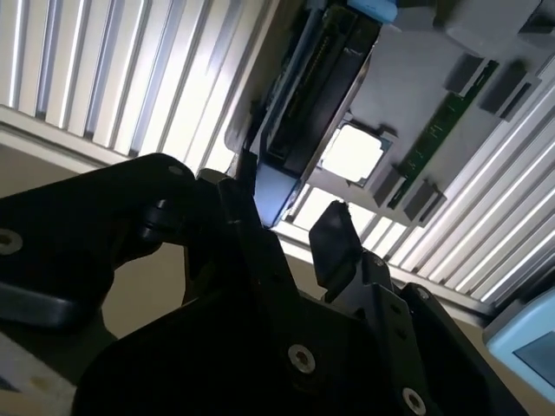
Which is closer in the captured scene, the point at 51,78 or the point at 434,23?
the point at 434,23

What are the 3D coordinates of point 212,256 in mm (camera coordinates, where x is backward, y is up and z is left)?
(-94, -12, 18)

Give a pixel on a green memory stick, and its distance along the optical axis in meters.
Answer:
(434, 139), 0.279 meters

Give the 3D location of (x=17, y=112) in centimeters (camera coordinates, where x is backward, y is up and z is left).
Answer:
(-28.9, 8.4, 22.2)

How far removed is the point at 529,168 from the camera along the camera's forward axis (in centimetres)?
32.2

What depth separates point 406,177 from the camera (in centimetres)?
29.3

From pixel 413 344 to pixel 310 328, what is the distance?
2.9 cm

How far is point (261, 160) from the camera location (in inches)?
5.81

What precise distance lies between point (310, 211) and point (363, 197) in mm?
53

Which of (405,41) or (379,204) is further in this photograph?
(379,204)

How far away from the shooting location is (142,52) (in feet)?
0.873

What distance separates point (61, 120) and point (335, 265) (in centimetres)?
28.4

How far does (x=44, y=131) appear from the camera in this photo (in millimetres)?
298

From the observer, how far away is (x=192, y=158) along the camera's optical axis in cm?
31.2

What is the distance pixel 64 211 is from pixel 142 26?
0.239m

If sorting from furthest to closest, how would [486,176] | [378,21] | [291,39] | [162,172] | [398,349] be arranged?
[486,176], [291,39], [378,21], [162,172], [398,349]

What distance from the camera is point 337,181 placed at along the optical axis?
1.033ft

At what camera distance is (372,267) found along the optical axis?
0.111 metres
